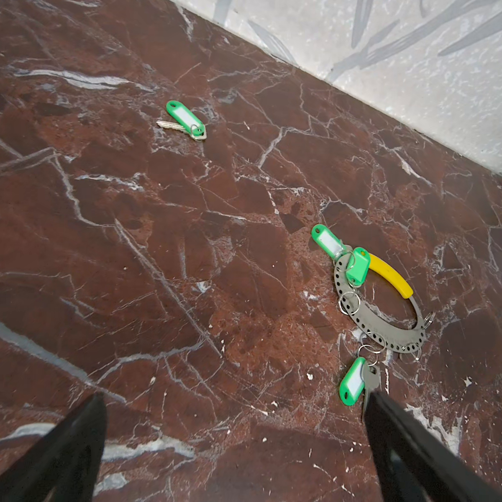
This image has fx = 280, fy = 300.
If the key @ (370, 373) started tipping sideways toward the green tag @ (183, 116), which side of the key @ (370, 373), left or right as the camera sees it, would need a brace? left
From the camera's view, which side of the green tag @ (183, 116) should you push, right or left, to slide it toward the key @ (370, 373)? left
